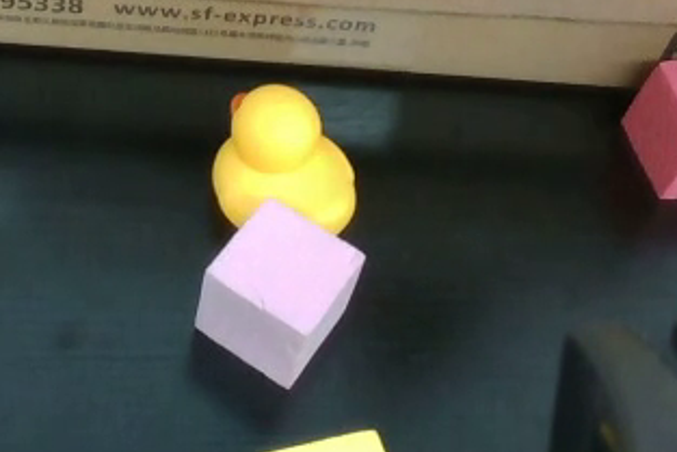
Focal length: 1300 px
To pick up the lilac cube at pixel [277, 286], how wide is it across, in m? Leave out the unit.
0.040
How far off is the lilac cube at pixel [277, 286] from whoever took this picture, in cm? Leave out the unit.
39.9
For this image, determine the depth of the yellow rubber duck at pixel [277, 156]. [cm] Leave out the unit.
43.6
